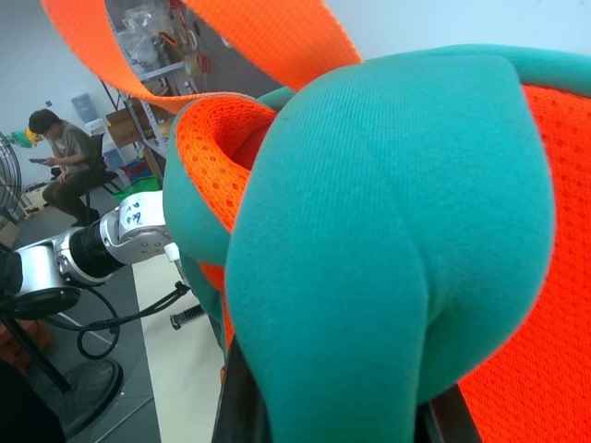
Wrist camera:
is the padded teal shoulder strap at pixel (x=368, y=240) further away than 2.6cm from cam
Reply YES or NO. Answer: YES
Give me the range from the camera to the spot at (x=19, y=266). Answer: approximately 35.9cm
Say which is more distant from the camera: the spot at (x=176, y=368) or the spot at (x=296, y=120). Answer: the spot at (x=176, y=368)
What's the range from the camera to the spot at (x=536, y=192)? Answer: approximately 5.3cm
